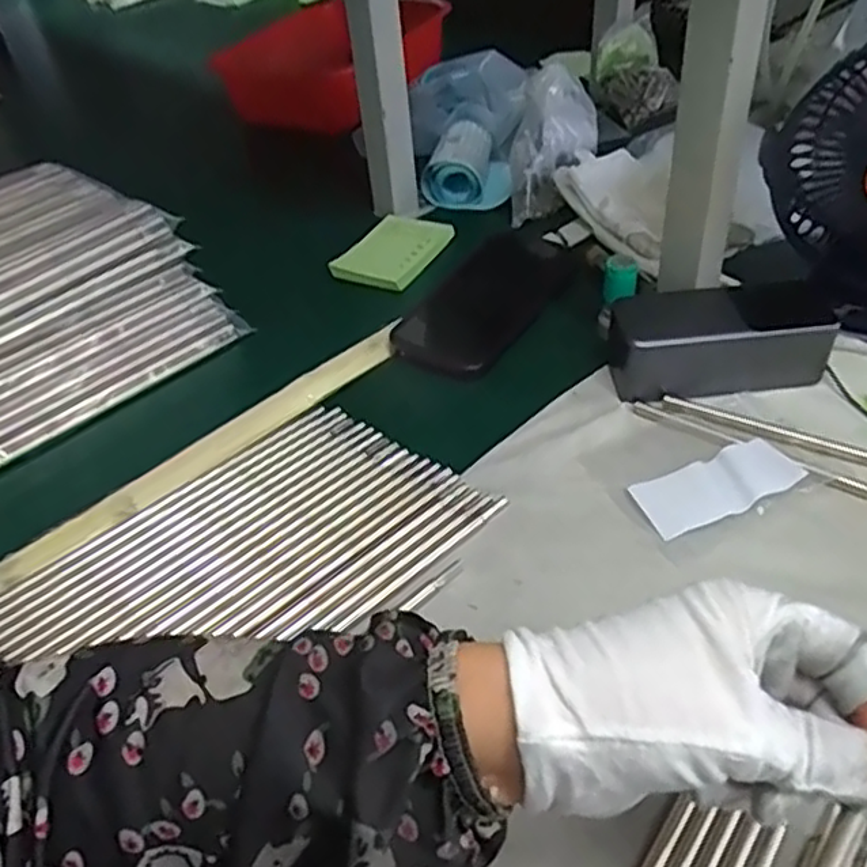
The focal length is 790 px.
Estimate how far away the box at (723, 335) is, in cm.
50.1
